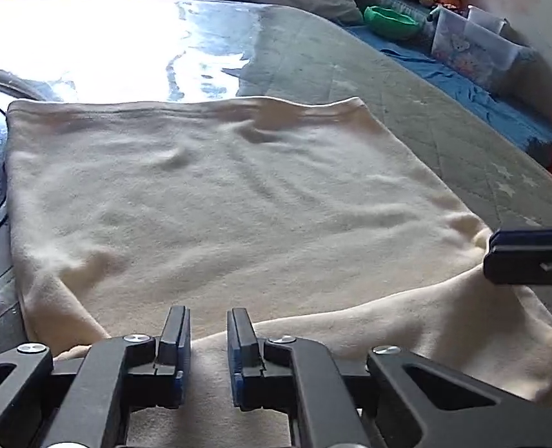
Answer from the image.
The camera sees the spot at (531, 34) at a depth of 1.82 metres.
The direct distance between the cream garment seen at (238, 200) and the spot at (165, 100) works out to 0.13 metres.
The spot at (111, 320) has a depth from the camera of 0.18 metres.
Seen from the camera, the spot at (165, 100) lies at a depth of 0.35 metres.
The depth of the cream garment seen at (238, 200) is 0.26 metres.
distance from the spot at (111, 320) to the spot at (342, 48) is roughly 0.51 metres
